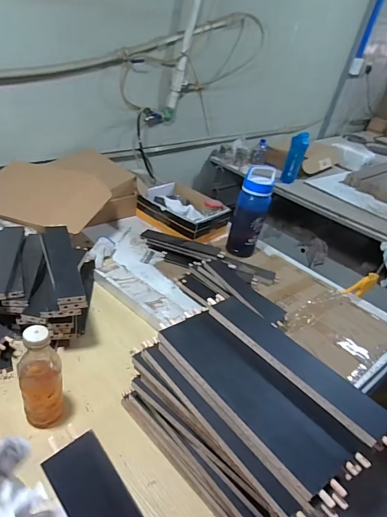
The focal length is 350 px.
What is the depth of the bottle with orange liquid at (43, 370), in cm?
59.2
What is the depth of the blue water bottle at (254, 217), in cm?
115.4
